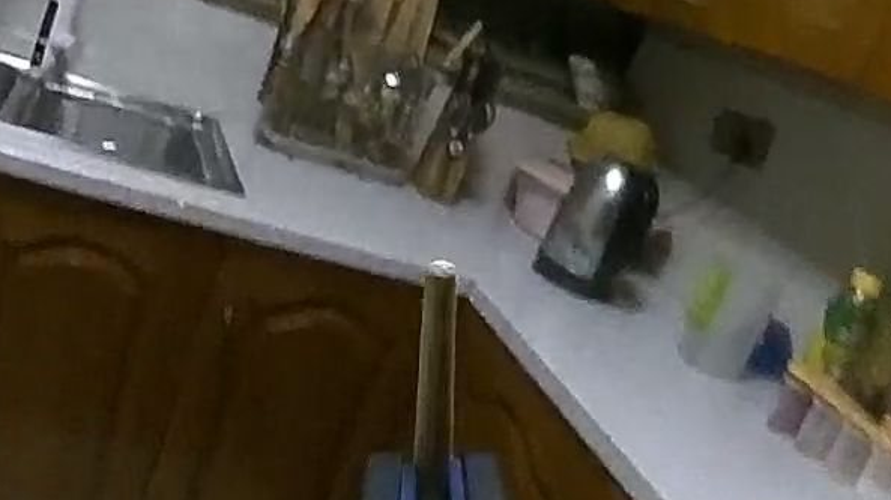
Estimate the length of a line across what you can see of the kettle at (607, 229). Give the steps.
Actual size ≈ 15.2 cm
Opposite edges: (559, 206), (643, 247)
Size in pixels = √((643 − 559)² + (247 − 206)²) = 93 px
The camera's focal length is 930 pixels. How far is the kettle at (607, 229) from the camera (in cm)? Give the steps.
Depth = focal length × actual size ÷ size in pixels = 930 × 15.2 ÷ 93 = 152.0 cm
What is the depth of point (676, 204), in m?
1.877
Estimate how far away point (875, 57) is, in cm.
111.8
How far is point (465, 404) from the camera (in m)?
1.320
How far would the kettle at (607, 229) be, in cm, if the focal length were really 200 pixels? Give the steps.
Depth = focal length × actual size ÷ size in pixels = 200 × 15.2 ÷ 93 = 32.7 cm
